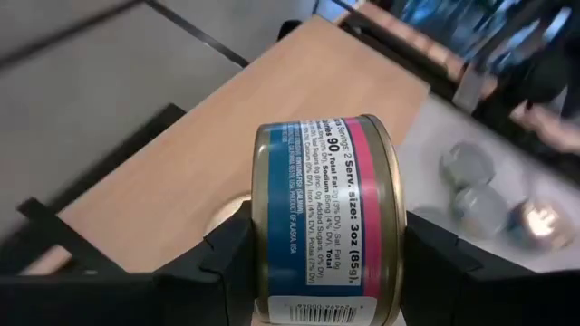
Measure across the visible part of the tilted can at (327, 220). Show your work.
Real span ≈ 4.3 cm
Edge pixels: (254, 220), (404, 220)
Span in pixels = 404 - 254 = 150 px
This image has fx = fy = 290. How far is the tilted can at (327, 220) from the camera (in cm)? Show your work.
Depth = focal length · real span / span in pixels = 290 · 4.3 / 150 = 8.3 cm
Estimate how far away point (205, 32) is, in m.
1.511
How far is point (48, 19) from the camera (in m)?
1.301
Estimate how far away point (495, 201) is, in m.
0.477
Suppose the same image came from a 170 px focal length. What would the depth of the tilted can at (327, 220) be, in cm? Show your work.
Depth = focal length · real span / span in pixels = 170 · 4.3 / 150 = 4.9 cm
